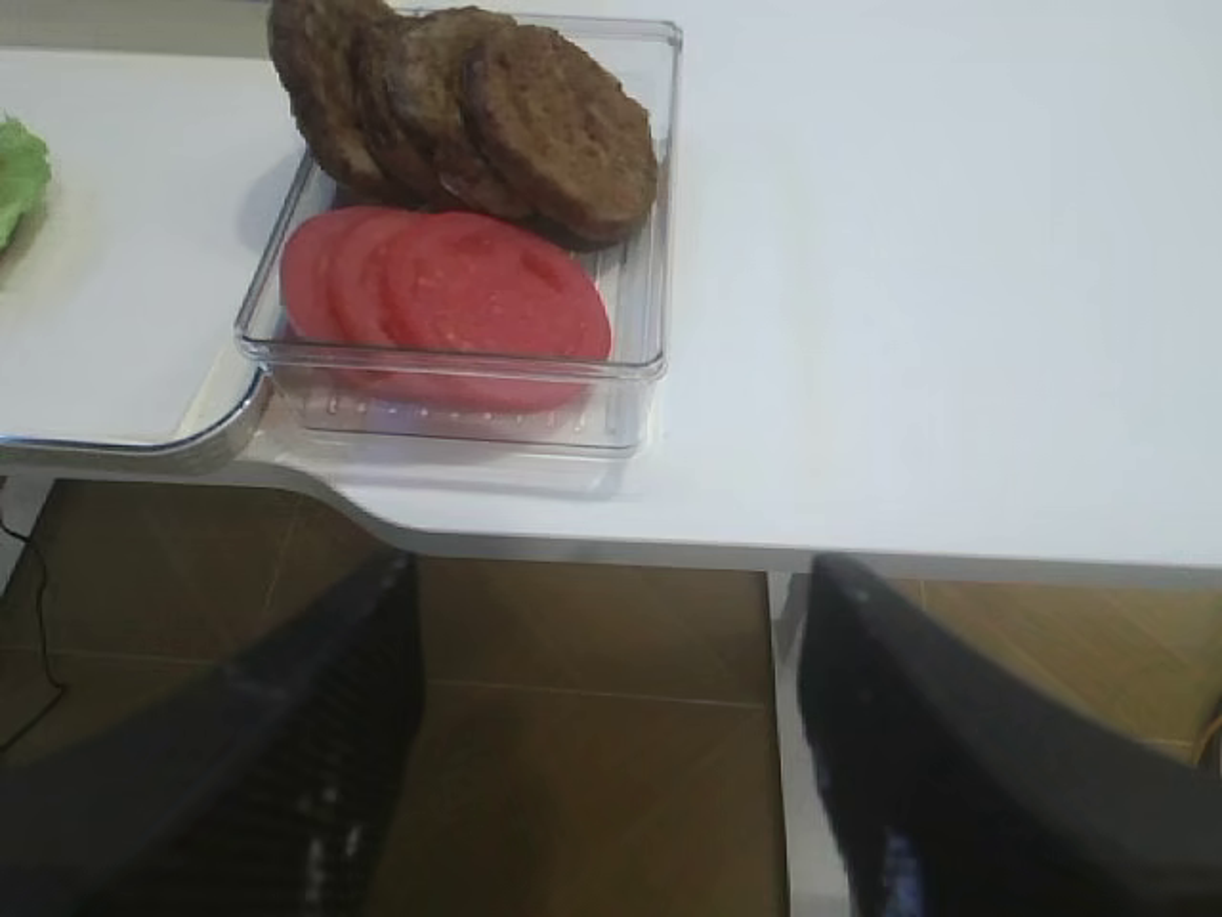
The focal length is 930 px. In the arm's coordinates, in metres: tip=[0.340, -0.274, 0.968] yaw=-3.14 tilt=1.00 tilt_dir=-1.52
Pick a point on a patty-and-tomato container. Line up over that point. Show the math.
Patty-and-tomato container: at (642, 232)
Going straight down, the gripper lands at: (648, 860)
Offset right in the image ≈ 0.001 m
Offset up in the image ≈ 0.235 m
Image right, in the arm's axes = (cos(yaw), sin(yaw)) = (cos(-3.14), sin(-3.14)) = (-1.000, -0.002)
Image up, in the arm's axes = (-sin(yaw), cos(yaw)) = (0.002, -1.000)
Move = offset right × image right + offset up × image up = 0.001 × (-1.000, -0.002) + 0.235 × (0.002, -1.000) = (-0.001, -0.235) m
New position = tip + move = (0.340, -0.274) + (-0.001, -0.235) = (0.339, -0.509) m
Distance to move = √((-0.001)² + (-0.235)²) = 0.235 m
Lined up before the move (within 0.02 m)? 0.235 ≥ 0.02, so no
